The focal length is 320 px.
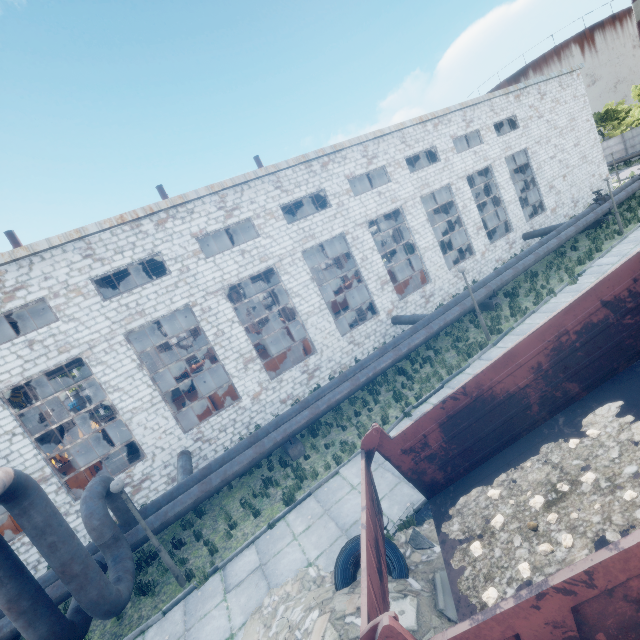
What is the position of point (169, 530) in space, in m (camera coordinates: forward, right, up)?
(11.24, -5.29, -7.40)

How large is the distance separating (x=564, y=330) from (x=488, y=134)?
23889 mm

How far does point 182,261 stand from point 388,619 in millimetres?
14445

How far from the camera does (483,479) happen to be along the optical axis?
17.4 feet

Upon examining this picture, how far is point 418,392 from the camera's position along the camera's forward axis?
11875 millimetres

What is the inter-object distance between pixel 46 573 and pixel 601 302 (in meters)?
15.6

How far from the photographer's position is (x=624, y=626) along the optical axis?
97.2 inches

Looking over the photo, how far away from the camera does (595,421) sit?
15.0 ft

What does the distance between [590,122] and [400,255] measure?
21.2 metres

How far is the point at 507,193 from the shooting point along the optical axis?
23.5 m

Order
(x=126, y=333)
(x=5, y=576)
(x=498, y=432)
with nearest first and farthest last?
(x=498, y=432), (x=5, y=576), (x=126, y=333)

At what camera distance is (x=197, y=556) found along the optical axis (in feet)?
30.8

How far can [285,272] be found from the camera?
53.7ft

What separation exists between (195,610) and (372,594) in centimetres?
661

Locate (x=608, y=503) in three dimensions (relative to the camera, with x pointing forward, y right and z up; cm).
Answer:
(372, 336, -214)

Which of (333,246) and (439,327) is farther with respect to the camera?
(333,246)

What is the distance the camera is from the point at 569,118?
1059 inches

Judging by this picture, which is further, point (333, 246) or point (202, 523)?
point (333, 246)

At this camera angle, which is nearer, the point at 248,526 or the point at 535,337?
the point at 535,337

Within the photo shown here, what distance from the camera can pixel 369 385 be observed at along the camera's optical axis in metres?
14.6

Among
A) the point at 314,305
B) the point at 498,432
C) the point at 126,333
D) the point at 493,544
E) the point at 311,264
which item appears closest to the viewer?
the point at 493,544

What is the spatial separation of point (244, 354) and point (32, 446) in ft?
28.1

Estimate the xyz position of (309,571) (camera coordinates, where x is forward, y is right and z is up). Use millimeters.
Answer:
(7207, -236, -5664)
